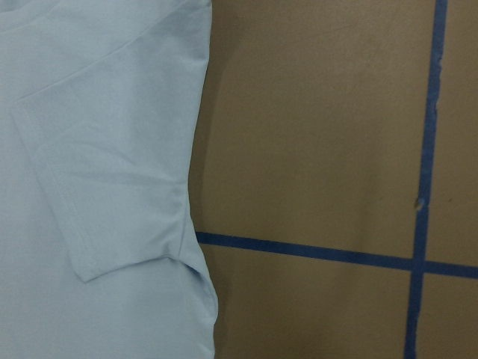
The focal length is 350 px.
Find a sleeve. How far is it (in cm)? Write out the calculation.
Location: (107, 134)
Opposite edges: (109, 55), (182, 236)
Span in pixels = √((182 − 109)² + (236 − 55)²) = 195 px
Real span ≈ 18.2 cm
Distance from the camera = focal length × real span ÷ span in pixels = 350 × 18.2 ÷ 195 = 32.7 cm
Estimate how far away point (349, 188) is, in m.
0.292
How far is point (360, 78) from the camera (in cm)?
29.8
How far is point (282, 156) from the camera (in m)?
0.300
